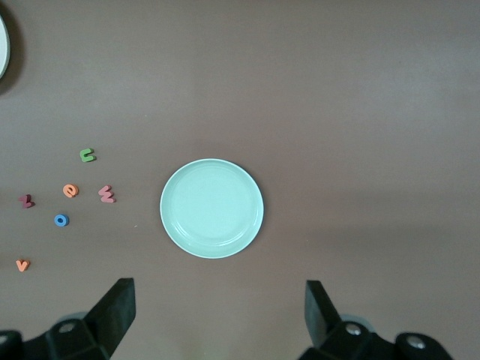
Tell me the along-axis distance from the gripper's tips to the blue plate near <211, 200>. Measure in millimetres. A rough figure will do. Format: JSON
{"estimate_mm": 411}
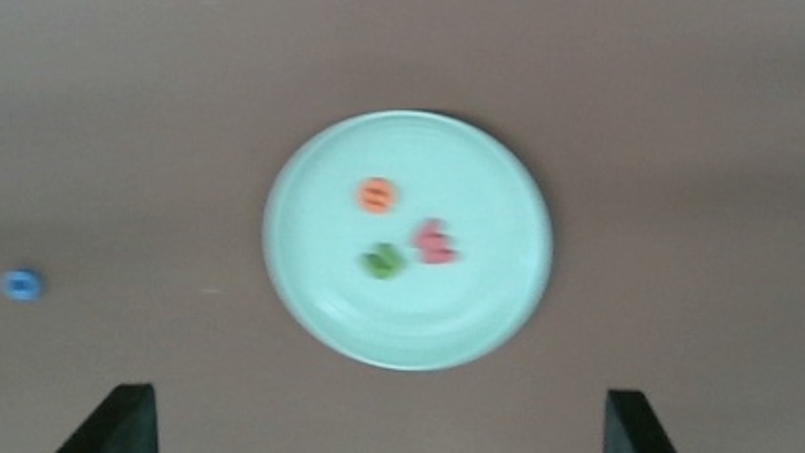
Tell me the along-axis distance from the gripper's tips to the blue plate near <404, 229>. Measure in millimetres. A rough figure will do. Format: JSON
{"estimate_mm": 395}
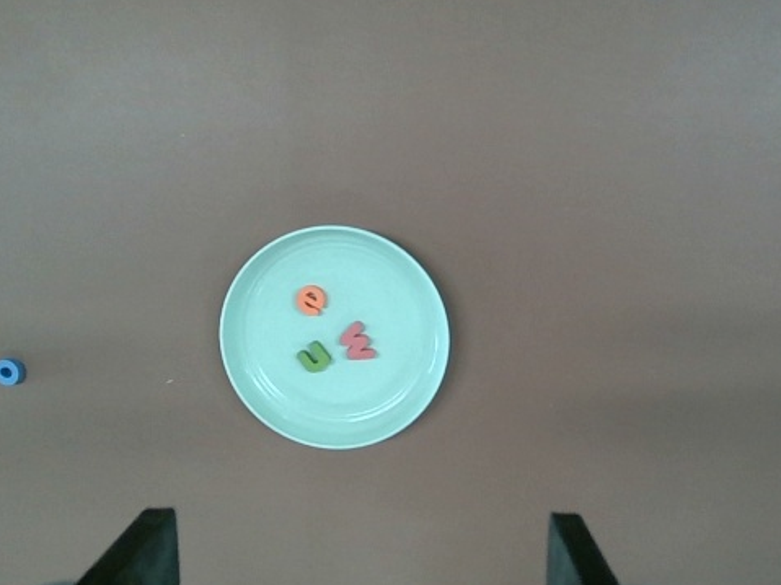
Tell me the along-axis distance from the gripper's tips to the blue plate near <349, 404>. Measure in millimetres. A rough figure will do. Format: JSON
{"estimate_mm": 406}
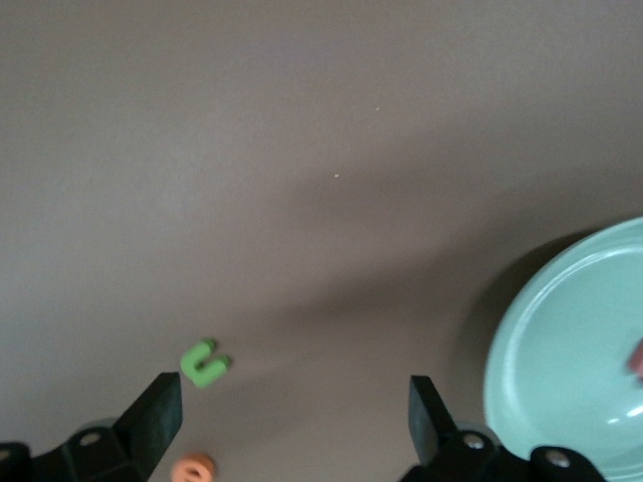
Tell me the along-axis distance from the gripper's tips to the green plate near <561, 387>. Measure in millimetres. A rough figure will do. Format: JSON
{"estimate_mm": 78}
